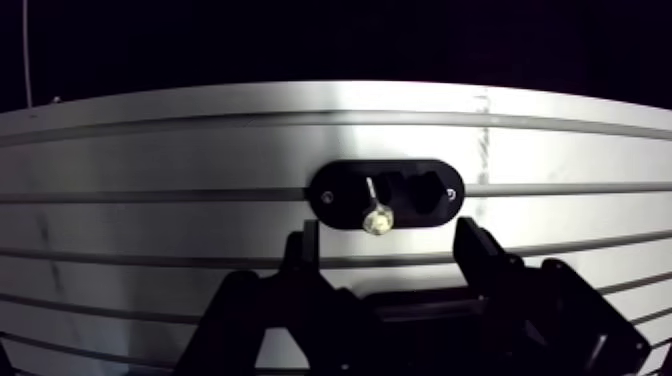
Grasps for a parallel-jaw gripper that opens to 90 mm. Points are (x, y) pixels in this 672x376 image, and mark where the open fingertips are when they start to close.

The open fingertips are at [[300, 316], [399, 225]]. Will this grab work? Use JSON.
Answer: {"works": false, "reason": "slips"}

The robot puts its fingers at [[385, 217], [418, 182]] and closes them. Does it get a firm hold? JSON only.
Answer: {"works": false, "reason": "too_narrow"}

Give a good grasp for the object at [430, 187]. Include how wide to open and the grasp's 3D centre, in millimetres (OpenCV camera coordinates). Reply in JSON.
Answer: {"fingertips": [[345, 254], [448, 154]], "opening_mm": 90, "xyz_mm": [47, 8, 234]}

